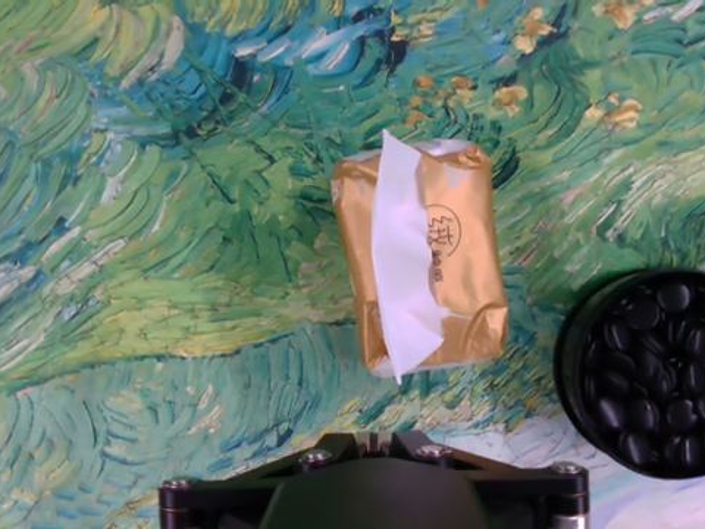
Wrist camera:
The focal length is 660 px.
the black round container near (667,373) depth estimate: 0.397 metres.
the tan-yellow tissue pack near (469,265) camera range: 0.389 metres.
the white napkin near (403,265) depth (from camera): 0.357 metres.
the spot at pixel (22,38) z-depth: 0.445 metres.
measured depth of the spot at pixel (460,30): 0.443 metres.
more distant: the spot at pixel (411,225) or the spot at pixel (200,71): The spot at pixel (200,71).
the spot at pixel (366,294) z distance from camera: 0.395 metres.
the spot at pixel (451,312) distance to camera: 0.388 metres.
